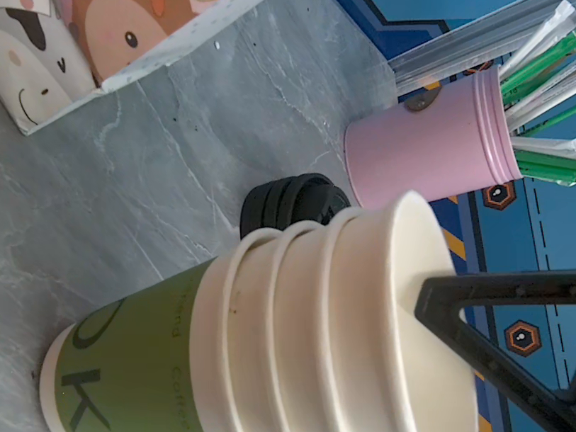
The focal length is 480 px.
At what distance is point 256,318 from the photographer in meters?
0.132

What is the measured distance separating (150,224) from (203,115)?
0.098 meters

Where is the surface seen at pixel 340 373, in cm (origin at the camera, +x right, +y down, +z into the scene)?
(1.3, 3.7, 11.8)

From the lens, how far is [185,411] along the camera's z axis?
139mm

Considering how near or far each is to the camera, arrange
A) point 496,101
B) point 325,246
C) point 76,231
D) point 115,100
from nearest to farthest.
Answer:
point 325,246, point 76,231, point 115,100, point 496,101

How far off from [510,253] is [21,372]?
67.6 cm

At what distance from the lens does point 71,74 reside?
19.4cm

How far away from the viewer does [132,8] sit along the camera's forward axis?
0.170 meters

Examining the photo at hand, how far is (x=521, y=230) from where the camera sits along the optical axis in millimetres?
709

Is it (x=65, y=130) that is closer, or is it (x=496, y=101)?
(x=65, y=130)

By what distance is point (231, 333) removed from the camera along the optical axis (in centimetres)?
13.4

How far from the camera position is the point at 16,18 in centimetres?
18.9

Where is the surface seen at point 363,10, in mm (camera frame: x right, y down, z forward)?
(100, -260, 709)

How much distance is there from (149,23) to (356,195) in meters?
0.400

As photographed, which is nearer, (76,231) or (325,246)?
(325,246)

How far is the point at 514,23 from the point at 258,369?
0.742 m

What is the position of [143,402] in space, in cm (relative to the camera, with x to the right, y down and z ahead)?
(-4.9, 5.8, 15.0)

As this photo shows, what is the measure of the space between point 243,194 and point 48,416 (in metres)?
0.208

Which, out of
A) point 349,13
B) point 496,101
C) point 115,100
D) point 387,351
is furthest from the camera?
point 349,13

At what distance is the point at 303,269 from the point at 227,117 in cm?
25.0

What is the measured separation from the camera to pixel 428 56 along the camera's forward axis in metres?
0.789

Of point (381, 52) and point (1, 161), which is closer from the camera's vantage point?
point (1, 161)

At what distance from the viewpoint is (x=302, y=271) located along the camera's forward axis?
13.3 cm
